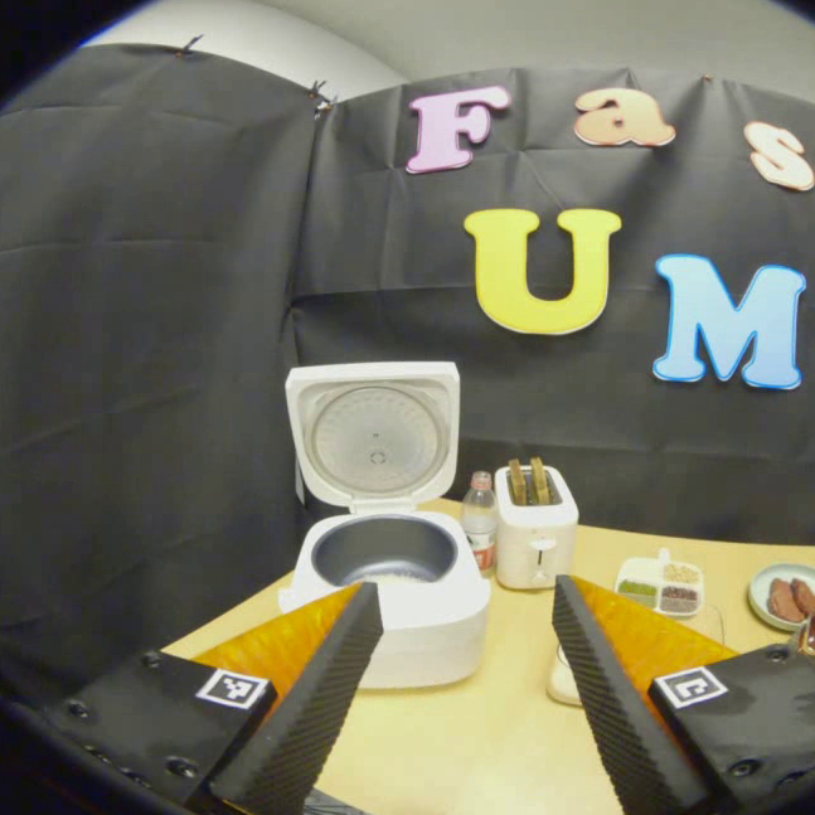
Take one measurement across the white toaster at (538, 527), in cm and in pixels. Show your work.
Physical size ≈ 13.0 cm
Edges: (499, 527), (576, 527)
Size in pixels = 576 - 499 = 77 px
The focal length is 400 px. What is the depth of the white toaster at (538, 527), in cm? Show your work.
Distance from the camera = focal length × physical size / size in pixels = 400 × 13.0 / 77 = 67.5 cm
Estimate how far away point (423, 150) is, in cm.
87.9
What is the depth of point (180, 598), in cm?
74.3
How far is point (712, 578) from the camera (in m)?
0.631
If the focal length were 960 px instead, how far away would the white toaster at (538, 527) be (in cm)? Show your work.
Distance from the camera = focal length × physical size / size in pixels = 960 × 13.0 / 77 = 162.1 cm
